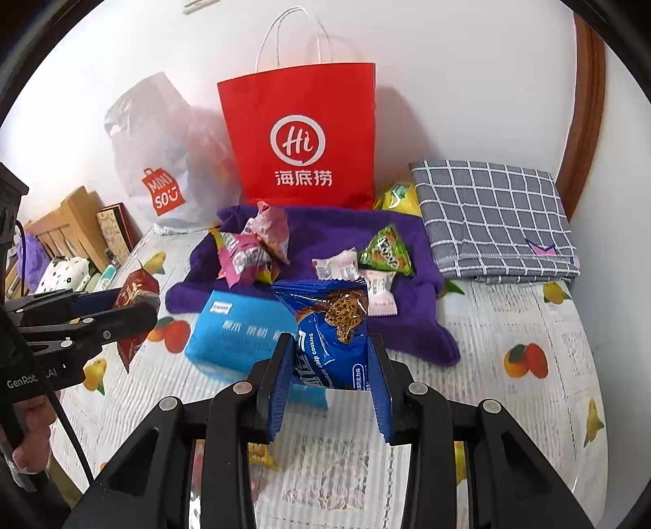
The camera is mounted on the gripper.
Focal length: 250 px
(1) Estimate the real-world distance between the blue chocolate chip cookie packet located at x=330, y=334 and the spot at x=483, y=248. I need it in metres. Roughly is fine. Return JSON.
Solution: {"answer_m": 0.32}
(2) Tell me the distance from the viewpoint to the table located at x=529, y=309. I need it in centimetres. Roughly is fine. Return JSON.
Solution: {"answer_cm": 29}
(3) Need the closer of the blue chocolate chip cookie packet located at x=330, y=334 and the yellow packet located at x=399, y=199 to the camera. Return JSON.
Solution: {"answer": "blue chocolate chip cookie packet"}
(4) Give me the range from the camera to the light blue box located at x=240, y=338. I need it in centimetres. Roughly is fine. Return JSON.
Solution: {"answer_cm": 23}
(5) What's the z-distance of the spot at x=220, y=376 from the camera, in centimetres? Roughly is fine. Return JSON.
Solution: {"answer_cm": 23}
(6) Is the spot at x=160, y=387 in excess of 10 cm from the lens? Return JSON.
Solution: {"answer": true}
